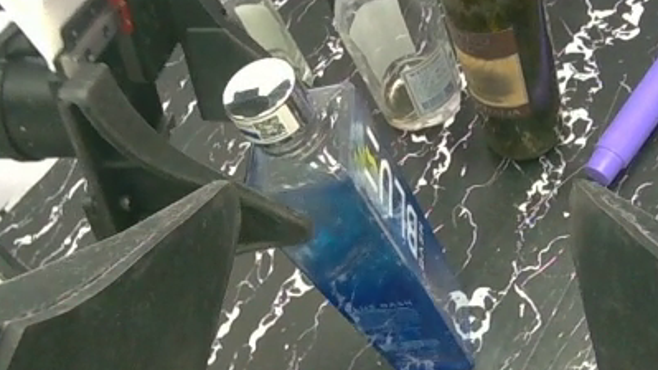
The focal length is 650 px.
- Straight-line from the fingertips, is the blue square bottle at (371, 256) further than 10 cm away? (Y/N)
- Y.
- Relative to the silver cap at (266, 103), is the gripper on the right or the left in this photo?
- Right.
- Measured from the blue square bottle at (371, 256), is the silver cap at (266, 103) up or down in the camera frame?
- Up.
